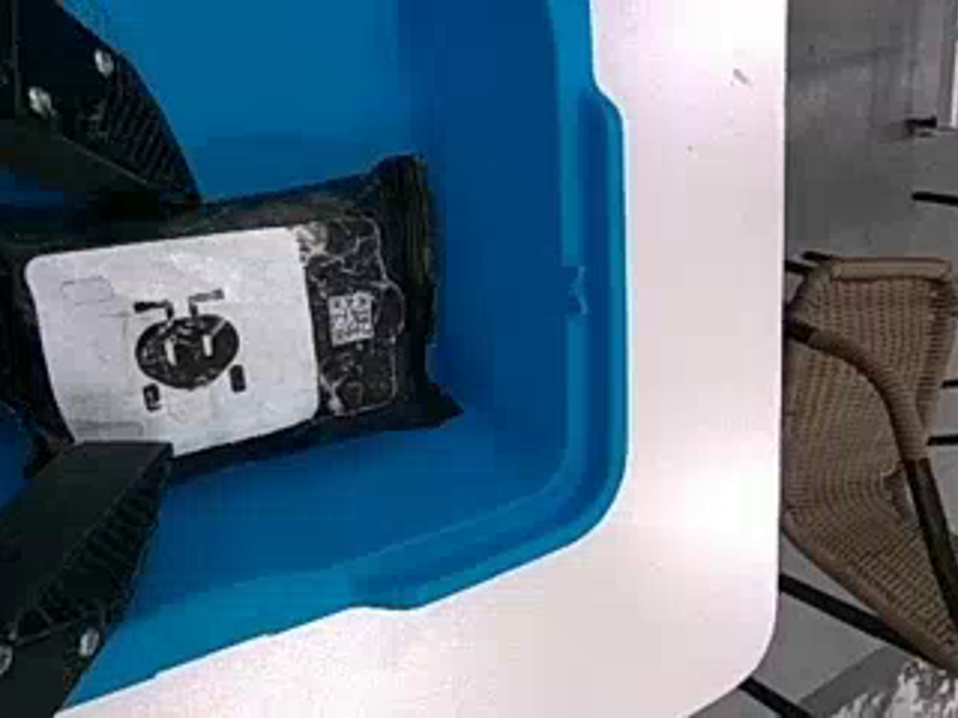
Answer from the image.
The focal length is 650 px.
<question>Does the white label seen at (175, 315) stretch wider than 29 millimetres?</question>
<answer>Yes.</answer>
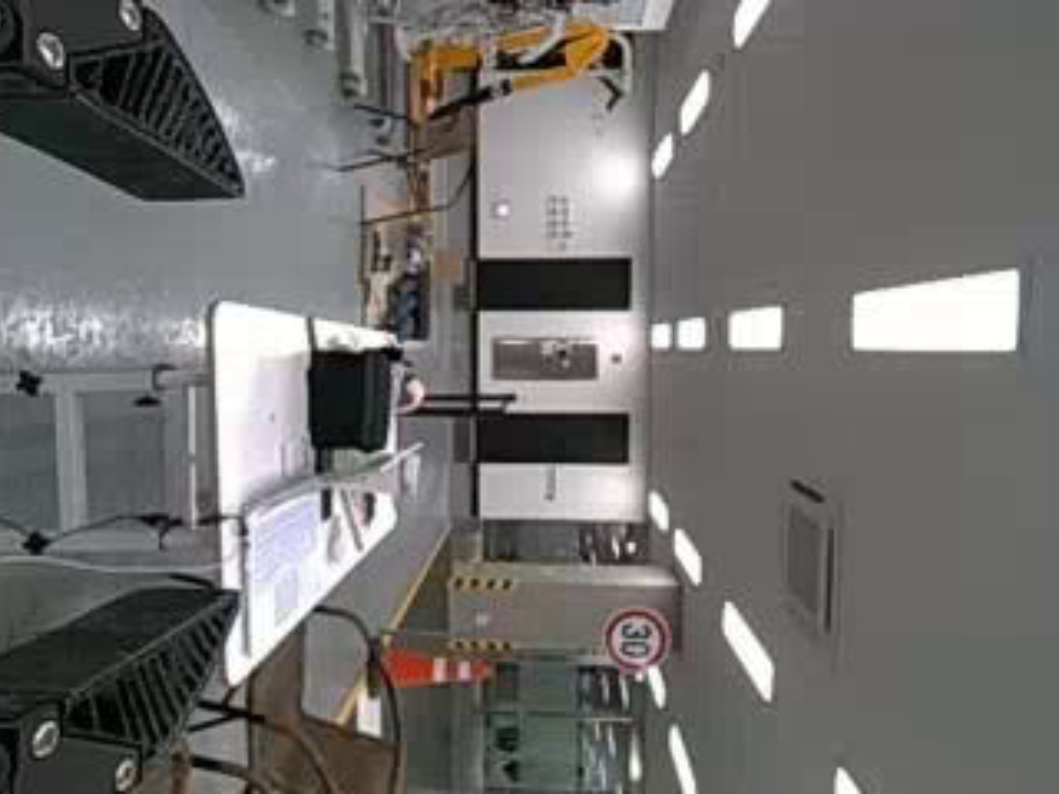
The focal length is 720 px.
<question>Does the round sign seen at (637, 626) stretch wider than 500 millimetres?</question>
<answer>No.</answer>
